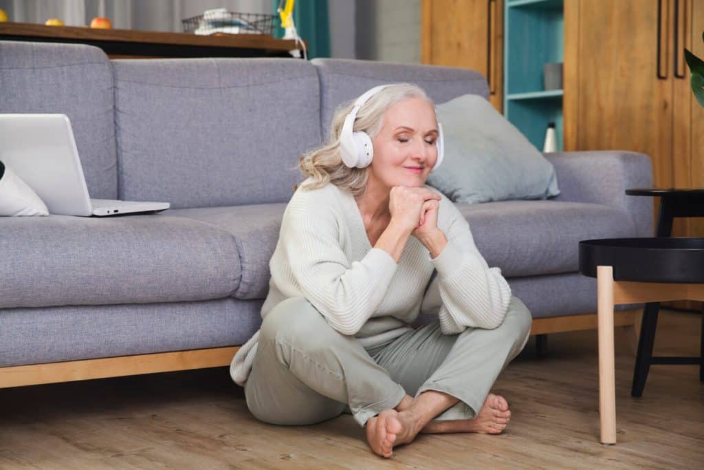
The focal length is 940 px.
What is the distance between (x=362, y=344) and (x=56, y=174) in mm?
828

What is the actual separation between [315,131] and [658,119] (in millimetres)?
1534

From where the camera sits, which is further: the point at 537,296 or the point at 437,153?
the point at 537,296

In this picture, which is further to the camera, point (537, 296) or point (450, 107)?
point (450, 107)

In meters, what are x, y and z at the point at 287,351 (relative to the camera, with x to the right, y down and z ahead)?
(-0.13, 0.23, 1.81)

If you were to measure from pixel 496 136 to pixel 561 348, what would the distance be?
0.71m

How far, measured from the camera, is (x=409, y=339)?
2076 mm

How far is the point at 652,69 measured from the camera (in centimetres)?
373

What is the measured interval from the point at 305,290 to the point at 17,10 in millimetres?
4182

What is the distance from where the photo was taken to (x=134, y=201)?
247cm

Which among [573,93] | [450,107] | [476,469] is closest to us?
[476,469]

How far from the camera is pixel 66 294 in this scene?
1.93 metres

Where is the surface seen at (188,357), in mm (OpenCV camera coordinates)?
(-370, 278, 2125)

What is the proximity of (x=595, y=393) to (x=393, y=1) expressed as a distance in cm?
371

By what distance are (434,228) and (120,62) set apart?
1321 mm

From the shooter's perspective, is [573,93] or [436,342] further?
[573,93]

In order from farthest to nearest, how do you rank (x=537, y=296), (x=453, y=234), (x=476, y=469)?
(x=537, y=296) → (x=453, y=234) → (x=476, y=469)

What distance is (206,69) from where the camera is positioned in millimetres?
2852

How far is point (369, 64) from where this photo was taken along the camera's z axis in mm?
3121

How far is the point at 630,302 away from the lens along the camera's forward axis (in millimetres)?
1847

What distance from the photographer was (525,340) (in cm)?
200

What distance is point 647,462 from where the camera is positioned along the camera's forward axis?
5.72 feet

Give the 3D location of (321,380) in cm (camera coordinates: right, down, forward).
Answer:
(-6, 28, 182)
